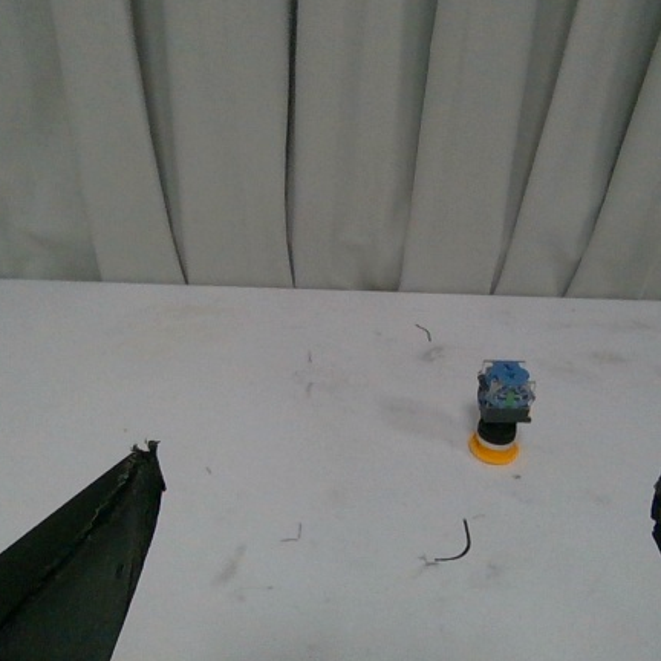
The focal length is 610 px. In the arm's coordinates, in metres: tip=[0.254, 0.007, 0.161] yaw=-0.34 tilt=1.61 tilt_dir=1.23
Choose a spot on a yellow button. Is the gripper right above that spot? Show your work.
Yellow button: pixel (501, 415)
Where the gripper would land: below the picture
Gap right in the picture ≈ 0.113 m
Gap up in the picture ≈ 0.282 m
Picture right, in the arm's axes = (cos(yaw), sin(yaw)) = (cos(-0.34), sin(-0.34)) = (0.943, -0.333)
Picture up, in the arm's axes = (-sin(yaw), cos(yaw)) = (0.333, 0.943)
Move = gap right × picture right + gap up × picture up = 0.113 × (0.943, -0.333) + 0.282 × (0.333, 0.943) = (0.200, 0.228) m
Goal = tip + move = (0.254, 0.007) + (0.200, 0.228) = (0.454, 0.235) m
Distance to move = √(0.200² + 0.228²) = 0.303 m
Lined up (within 0.02 m)? 0.303 ≥ 0.02, so no
